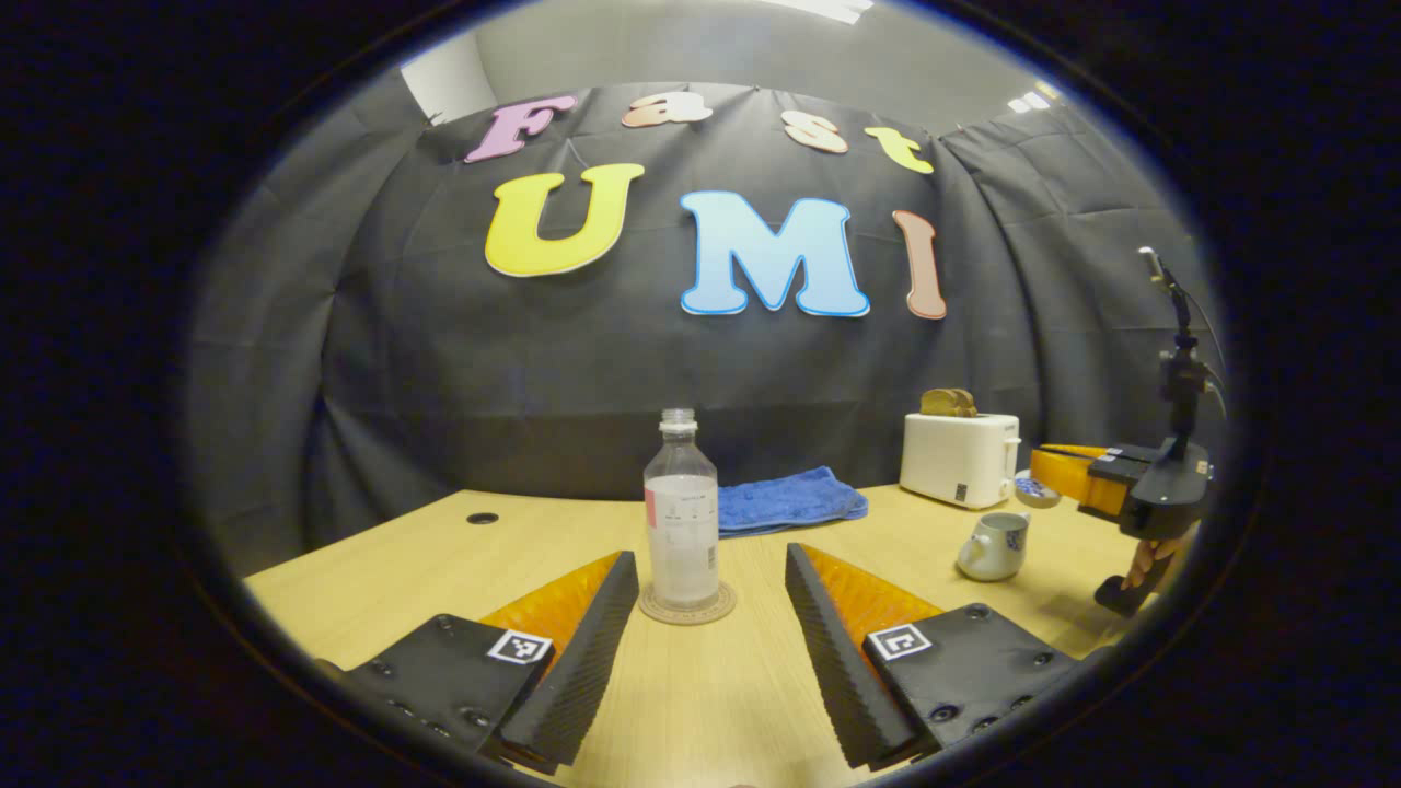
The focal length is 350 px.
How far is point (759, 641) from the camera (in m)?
0.230
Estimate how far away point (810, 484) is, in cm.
60.4
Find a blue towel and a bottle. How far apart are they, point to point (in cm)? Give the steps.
Blue towel: at (805, 499), depth: about 53.5 cm
Bottle: at (679, 477), depth: about 27.0 cm
Offset in the image plane: about 22.0 cm
Depth offset = 53.5 - 27.0 = 26.5 cm
Distance = sqrt(offset in the image plane^2 + depth offset^2) = sqrt(22.0^2 + 26.5^2) = 34.4 cm
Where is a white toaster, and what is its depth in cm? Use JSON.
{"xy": [960, 450], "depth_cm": 46.5}
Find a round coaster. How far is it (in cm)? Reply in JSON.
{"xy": [707, 614], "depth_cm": 27.4}
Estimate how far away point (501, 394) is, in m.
0.599
